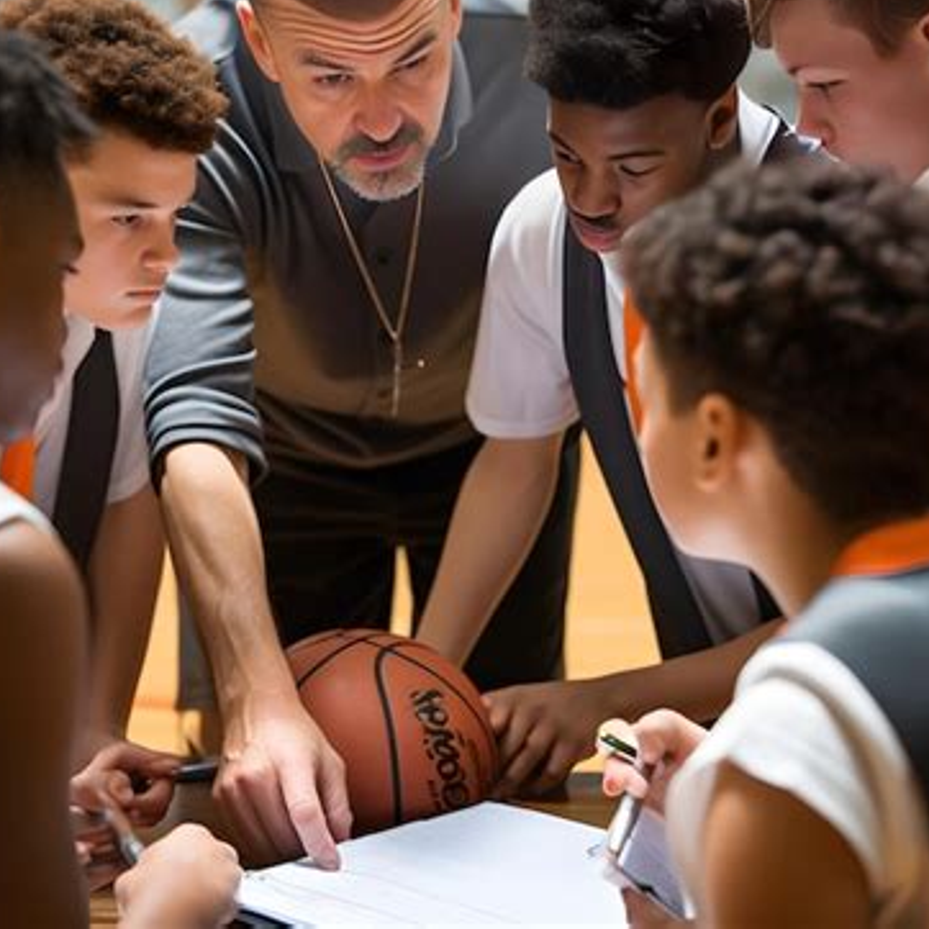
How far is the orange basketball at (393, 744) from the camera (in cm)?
218.2
